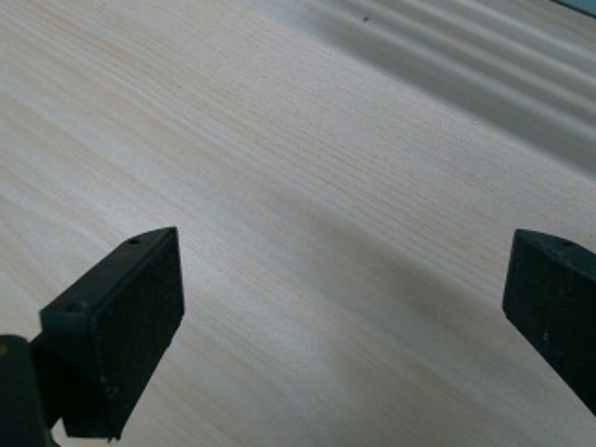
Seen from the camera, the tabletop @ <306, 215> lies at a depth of 14.8 centimetres.
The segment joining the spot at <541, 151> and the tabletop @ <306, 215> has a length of 8.2 centimetres.
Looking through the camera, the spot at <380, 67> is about 14.5 centimetres away.
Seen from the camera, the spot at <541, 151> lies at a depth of 13.1 centimetres.
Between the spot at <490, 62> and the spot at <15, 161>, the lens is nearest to the spot at <490, 62>.
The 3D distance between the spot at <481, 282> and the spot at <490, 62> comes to 7.5 centimetres.
